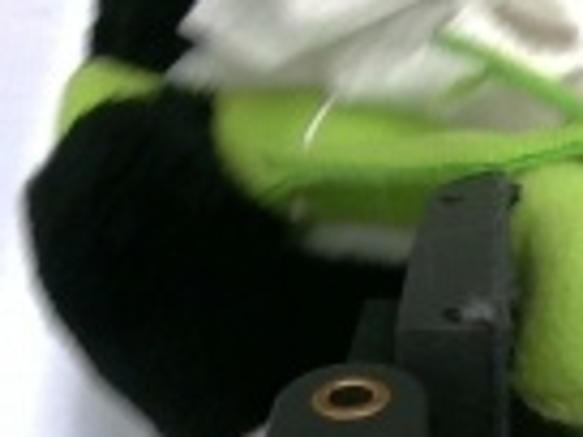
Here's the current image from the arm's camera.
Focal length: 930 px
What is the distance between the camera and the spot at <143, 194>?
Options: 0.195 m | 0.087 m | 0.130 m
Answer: 0.130 m
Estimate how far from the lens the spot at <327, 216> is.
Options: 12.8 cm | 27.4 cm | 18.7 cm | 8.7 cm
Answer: 12.8 cm
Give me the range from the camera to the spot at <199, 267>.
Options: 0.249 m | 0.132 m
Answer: 0.132 m
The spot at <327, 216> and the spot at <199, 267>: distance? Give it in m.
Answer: 0.019 m
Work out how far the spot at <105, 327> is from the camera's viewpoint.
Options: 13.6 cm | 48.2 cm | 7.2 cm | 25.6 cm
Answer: 13.6 cm
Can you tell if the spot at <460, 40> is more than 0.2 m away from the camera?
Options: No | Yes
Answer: No
